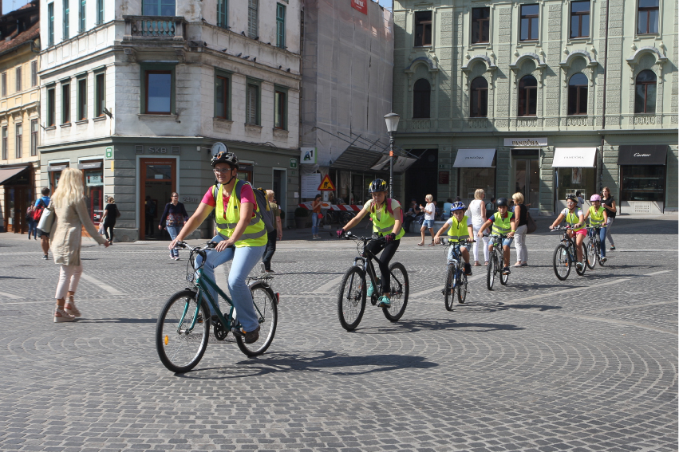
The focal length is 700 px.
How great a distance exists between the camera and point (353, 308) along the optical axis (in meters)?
8.03

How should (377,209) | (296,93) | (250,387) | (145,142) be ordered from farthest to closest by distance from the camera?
(296,93) > (145,142) > (377,209) > (250,387)

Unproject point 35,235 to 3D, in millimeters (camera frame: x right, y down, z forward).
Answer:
(-12744, 401, 29422)

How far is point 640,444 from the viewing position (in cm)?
434

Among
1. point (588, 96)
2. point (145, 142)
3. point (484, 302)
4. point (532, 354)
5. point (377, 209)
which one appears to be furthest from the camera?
point (588, 96)

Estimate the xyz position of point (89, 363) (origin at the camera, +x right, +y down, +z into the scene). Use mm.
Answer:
(-2211, 1222, 6215)

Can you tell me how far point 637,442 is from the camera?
436 centimetres

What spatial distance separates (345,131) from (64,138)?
13.7 m

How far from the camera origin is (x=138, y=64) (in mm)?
26016

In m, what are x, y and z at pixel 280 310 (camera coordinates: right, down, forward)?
(-0.80, 1.14, 9.48)

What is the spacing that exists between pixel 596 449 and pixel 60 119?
29187 millimetres

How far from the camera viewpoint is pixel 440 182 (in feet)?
135

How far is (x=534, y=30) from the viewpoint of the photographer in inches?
1543

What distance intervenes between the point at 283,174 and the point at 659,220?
18460 millimetres

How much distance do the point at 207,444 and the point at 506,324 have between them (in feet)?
17.1

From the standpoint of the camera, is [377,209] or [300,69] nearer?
[377,209]

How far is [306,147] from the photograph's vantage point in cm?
3250

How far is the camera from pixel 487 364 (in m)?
6.40

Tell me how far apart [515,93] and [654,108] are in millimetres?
7306

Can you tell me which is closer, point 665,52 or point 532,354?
point 532,354

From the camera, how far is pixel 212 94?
88.3 feet

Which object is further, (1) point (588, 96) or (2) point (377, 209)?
(1) point (588, 96)

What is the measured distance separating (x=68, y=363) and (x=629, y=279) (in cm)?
1076
